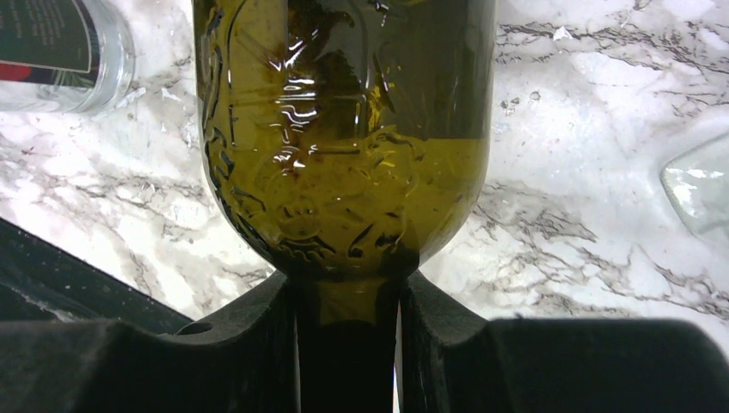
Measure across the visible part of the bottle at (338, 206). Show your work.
Real span ≈ 7.0 cm
Endpoints: (220, 206), (472, 206)
Span in the image = 472 − 220 = 252 px
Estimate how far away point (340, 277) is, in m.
0.100
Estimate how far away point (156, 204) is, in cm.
30.8
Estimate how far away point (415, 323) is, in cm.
8.0
